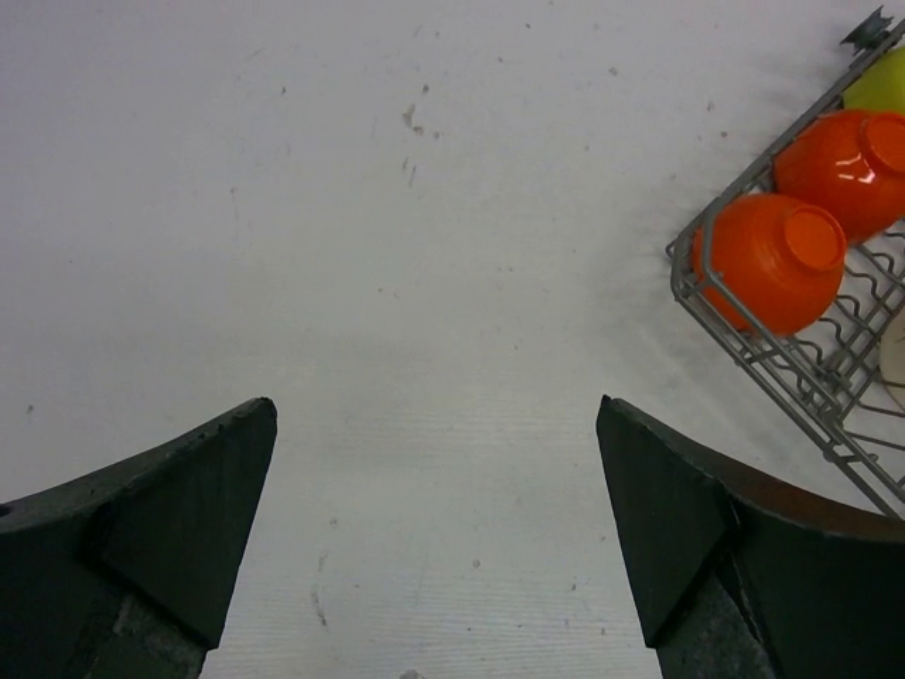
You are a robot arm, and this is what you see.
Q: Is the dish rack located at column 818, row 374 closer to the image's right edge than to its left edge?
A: yes
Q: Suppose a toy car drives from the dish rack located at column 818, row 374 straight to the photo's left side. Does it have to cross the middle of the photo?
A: yes
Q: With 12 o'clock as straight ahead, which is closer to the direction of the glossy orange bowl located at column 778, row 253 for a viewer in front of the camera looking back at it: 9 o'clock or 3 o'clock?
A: 9 o'clock
